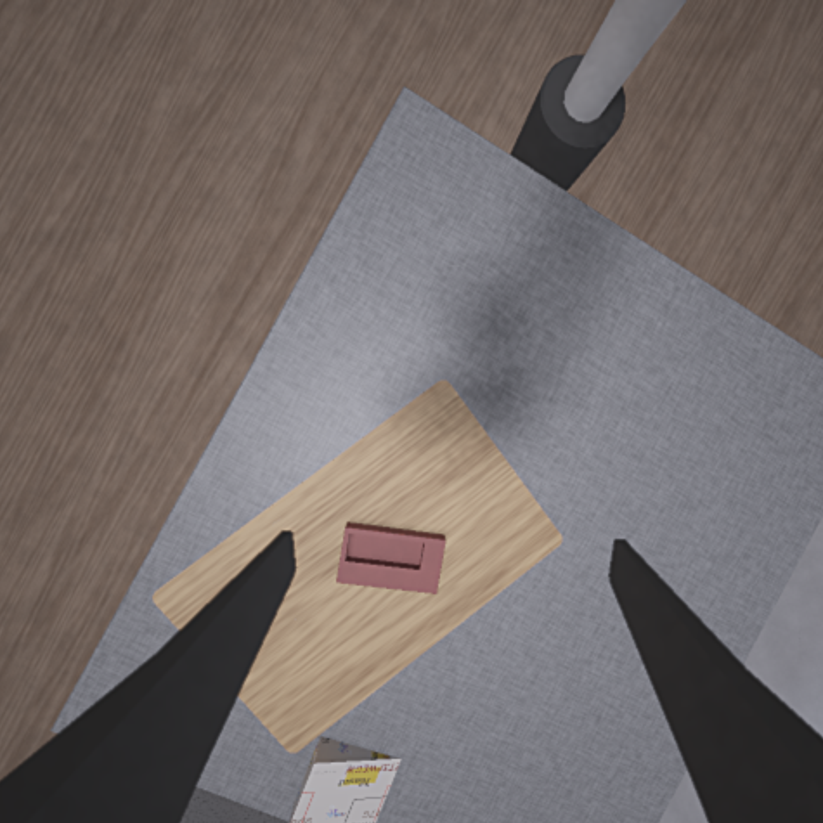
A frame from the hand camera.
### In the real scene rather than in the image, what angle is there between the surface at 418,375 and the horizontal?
0°

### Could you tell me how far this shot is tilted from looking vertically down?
3°

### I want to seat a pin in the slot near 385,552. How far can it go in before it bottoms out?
1.4 cm

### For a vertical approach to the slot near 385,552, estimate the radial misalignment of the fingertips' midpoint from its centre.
11.9 cm

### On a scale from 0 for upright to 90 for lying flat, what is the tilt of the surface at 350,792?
69°

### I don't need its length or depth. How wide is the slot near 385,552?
2.8 cm

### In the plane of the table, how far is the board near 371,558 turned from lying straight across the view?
10°

